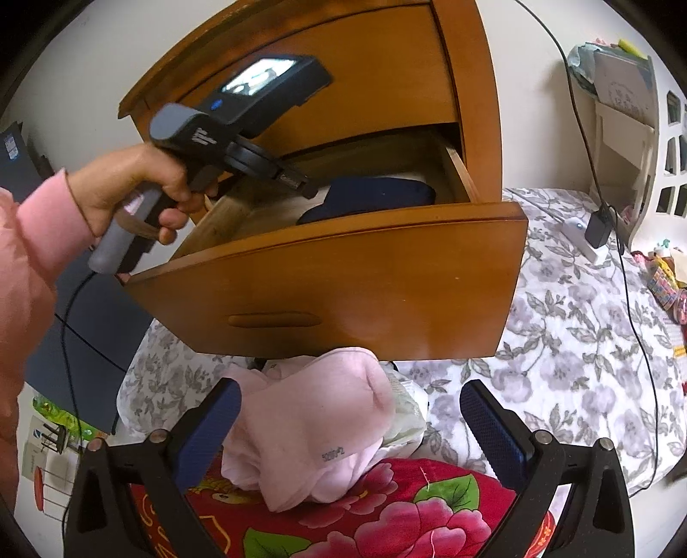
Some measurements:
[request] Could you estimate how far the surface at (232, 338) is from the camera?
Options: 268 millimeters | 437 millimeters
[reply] 268 millimeters
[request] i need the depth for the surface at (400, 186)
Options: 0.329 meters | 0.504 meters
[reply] 0.329 meters
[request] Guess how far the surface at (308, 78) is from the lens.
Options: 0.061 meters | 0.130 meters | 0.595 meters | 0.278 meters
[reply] 0.130 meters
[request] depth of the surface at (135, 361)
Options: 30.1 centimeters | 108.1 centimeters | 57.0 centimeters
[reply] 57.0 centimeters
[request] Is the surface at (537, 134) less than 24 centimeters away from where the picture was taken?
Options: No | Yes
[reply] No
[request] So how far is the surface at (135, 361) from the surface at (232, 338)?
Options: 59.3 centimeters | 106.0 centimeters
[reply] 59.3 centimeters
